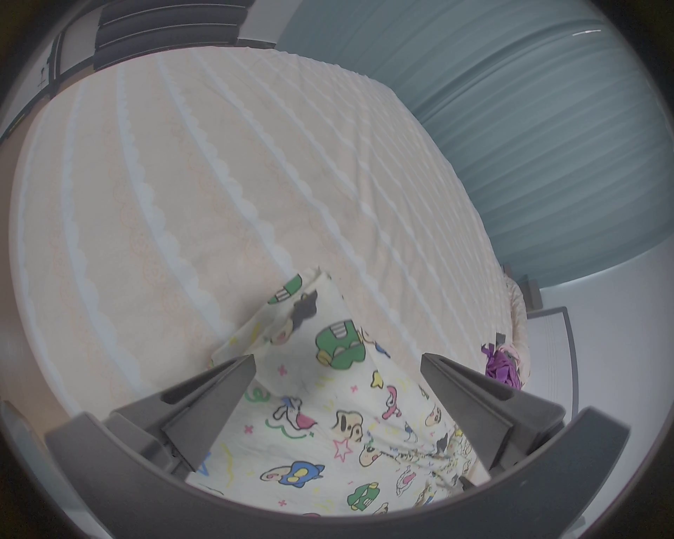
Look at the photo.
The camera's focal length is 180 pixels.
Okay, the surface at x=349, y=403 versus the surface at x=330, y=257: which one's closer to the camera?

the surface at x=349, y=403

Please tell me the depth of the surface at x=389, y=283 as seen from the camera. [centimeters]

24.0 cm

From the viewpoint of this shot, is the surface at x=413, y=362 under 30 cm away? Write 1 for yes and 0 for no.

1

